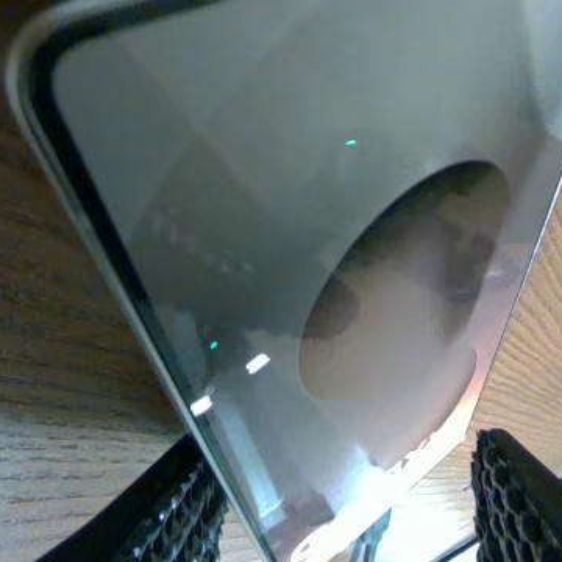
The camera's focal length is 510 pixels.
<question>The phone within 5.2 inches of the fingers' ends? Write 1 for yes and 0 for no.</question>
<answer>1</answer>
